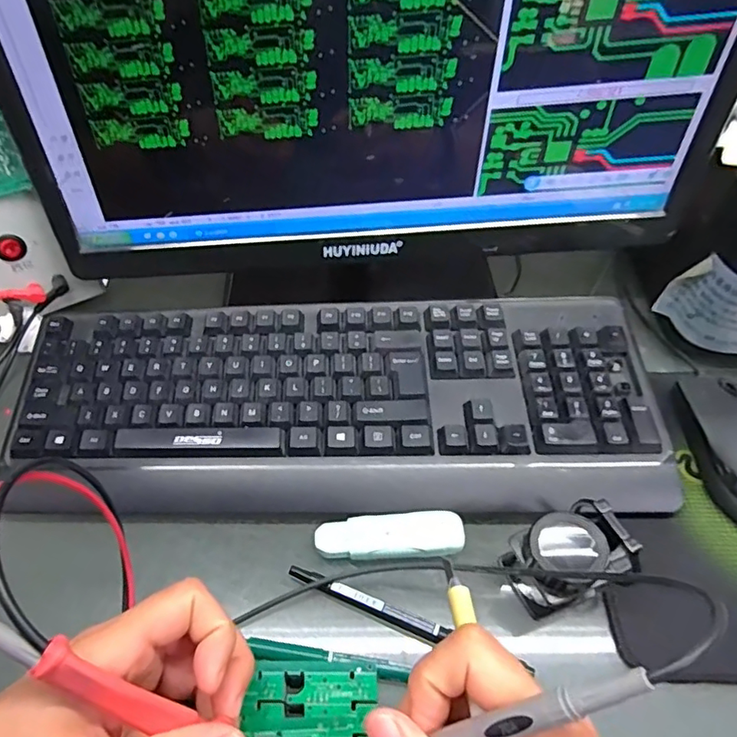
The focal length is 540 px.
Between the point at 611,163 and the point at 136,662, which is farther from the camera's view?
the point at 611,163

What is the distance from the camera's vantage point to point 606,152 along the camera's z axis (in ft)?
1.25

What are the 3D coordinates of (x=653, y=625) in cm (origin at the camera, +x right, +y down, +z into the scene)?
(15.4, 14.4, 30.6)

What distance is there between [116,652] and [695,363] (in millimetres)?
441

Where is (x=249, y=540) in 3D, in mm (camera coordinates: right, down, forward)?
(-78, 113, 331)

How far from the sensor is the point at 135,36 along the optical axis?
0.31 m

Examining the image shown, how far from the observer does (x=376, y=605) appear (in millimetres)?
299

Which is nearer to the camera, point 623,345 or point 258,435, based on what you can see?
point 258,435

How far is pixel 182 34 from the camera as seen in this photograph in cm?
30.9

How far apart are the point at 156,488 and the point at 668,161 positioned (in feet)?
1.29

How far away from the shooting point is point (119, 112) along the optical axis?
33.1 centimetres

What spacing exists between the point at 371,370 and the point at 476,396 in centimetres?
7.2

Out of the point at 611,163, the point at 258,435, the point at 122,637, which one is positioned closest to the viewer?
the point at 122,637

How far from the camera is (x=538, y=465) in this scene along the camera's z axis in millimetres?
353

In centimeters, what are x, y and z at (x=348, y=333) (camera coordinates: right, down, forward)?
(-1.7, -2.2, 39.4)

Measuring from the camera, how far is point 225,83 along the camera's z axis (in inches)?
12.85

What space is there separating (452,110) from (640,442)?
0.23 metres

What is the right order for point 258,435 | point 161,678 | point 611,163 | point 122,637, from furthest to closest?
1. point 611,163
2. point 258,435
3. point 161,678
4. point 122,637

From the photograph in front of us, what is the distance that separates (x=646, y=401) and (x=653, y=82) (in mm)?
190

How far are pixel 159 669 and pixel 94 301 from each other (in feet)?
1.15

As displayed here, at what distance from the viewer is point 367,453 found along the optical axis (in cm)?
34.7

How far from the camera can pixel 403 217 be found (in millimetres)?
395

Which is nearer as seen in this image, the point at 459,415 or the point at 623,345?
the point at 459,415
